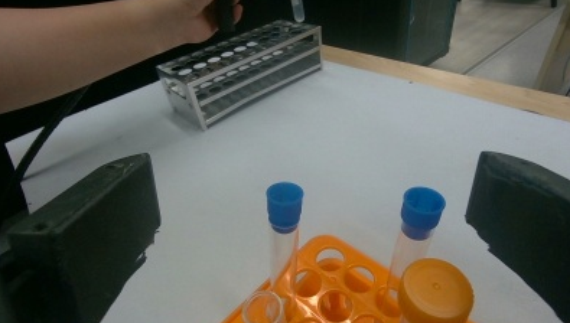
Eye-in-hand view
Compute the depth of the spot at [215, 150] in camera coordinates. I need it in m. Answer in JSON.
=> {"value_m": 0.40}
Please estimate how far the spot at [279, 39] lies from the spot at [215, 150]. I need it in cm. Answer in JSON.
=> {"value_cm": 21}
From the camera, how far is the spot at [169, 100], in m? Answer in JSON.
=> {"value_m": 0.49}
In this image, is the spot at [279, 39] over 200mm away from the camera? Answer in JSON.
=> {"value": true}
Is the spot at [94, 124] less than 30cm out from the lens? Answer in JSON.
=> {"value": false}
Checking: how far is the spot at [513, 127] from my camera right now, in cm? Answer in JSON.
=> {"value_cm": 35}
